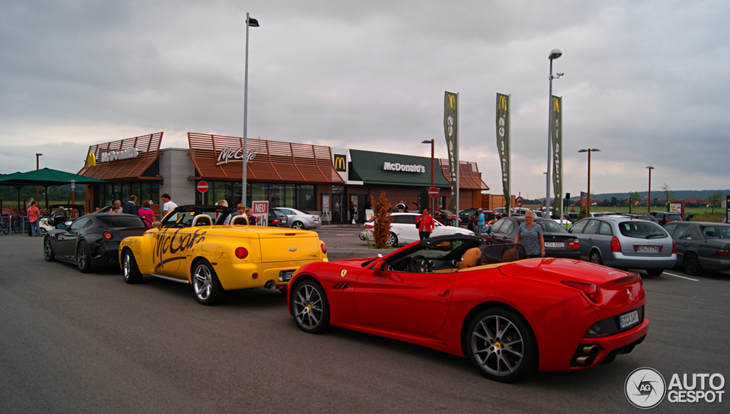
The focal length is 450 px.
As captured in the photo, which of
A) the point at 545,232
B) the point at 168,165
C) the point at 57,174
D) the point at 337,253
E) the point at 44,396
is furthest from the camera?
the point at 168,165

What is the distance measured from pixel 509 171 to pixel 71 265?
22035 millimetres

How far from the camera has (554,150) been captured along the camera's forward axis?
85.7ft

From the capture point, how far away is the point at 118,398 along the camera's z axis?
3.74 meters

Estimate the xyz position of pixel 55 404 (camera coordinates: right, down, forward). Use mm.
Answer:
(-2511, 1598, 3625)

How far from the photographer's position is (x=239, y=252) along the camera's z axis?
6859 millimetres

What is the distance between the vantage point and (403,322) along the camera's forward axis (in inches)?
189

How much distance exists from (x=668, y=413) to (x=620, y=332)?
0.67 metres

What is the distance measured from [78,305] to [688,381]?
8.14m

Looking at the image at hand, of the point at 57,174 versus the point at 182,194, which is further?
the point at 182,194

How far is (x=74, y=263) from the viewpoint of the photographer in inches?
449

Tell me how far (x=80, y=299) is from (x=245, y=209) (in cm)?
617

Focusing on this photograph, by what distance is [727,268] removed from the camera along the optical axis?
433 inches

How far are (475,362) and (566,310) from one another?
995 millimetres

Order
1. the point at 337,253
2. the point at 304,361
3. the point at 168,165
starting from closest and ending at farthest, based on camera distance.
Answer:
the point at 304,361, the point at 337,253, the point at 168,165

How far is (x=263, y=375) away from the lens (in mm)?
4270

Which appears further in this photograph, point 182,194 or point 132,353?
point 182,194

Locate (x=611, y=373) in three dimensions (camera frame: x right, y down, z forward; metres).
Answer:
(2.40, 1.62, 4.36)

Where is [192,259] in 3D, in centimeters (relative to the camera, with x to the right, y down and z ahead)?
(-292, 89, 755)

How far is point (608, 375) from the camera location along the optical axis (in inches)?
169

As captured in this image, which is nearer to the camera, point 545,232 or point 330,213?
point 545,232

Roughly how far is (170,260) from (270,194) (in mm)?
24978

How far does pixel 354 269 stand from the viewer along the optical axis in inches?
213
